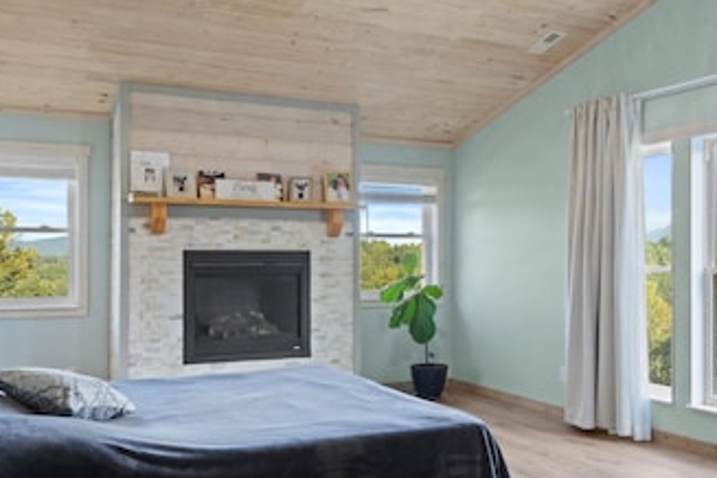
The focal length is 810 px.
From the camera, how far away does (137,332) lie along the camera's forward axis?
6056 mm

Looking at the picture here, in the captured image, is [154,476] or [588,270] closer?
[154,476]

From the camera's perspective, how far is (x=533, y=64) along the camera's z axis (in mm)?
6318

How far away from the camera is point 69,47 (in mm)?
5624

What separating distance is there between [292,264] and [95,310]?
60.9 inches

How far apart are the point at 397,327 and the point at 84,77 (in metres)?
3.33

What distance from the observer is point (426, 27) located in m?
5.69

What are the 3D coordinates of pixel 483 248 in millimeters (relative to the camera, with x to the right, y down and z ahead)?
(1152, 93, 7383)

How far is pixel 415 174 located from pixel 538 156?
1481 mm

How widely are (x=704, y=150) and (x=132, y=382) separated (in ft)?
12.1

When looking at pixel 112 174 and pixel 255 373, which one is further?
pixel 112 174

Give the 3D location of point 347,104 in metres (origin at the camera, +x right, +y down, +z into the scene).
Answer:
(-0.07, -1.08, 6.73)

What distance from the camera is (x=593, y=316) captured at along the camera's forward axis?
5615mm

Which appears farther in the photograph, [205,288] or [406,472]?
[205,288]

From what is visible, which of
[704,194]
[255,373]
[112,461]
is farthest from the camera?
[704,194]

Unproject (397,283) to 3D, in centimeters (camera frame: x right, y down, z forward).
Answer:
(36, 40, 717)

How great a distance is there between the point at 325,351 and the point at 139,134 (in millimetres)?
2127

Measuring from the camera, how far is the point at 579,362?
223 inches

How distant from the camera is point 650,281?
5488mm

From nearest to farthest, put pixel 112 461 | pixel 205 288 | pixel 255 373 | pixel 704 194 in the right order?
pixel 112 461
pixel 255 373
pixel 704 194
pixel 205 288

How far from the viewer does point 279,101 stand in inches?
256

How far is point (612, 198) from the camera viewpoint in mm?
5498

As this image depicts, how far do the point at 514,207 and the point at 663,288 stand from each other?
1818 mm
